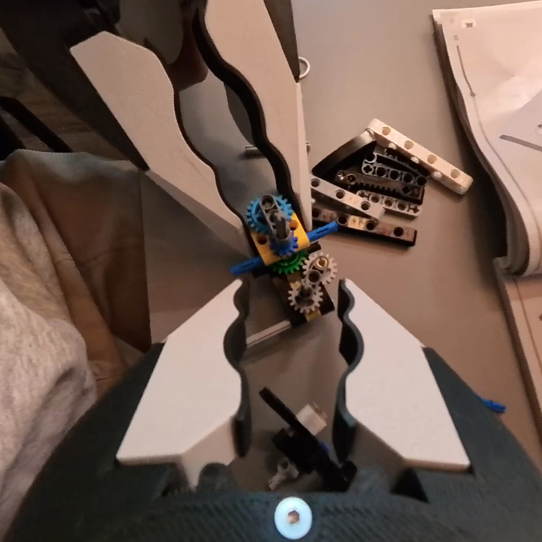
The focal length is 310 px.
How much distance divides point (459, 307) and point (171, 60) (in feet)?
0.622

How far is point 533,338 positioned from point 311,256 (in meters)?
0.129

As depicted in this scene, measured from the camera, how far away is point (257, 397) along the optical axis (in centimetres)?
15.9

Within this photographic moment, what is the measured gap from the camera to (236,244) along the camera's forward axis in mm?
157

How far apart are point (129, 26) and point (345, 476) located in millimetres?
204

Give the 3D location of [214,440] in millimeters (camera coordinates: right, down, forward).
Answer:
(-12, 37, 64)

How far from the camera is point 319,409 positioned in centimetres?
14.2

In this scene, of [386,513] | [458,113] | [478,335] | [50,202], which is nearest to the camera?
[386,513]

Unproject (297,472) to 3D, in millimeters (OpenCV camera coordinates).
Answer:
(13, 100, 139)

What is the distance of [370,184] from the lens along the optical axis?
0.180 m

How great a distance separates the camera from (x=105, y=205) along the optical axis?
250mm

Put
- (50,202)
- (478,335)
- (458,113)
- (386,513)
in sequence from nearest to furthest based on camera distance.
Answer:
(386,513)
(478,335)
(458,113)
(50,202)

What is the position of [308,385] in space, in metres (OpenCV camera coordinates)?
(0.021, 0.062, 0.158)

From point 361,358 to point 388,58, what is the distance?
0.213 meters

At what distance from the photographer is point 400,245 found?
0.580 feet

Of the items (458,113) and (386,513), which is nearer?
(386,513)

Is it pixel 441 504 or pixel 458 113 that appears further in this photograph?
pixel 458 113

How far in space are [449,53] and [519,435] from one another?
231 mm

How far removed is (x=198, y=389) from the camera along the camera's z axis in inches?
2.98

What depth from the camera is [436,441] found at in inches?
2.32

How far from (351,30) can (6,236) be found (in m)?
0.246

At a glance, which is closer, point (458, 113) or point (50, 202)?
point (458, 113)

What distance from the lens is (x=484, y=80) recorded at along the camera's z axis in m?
0.194
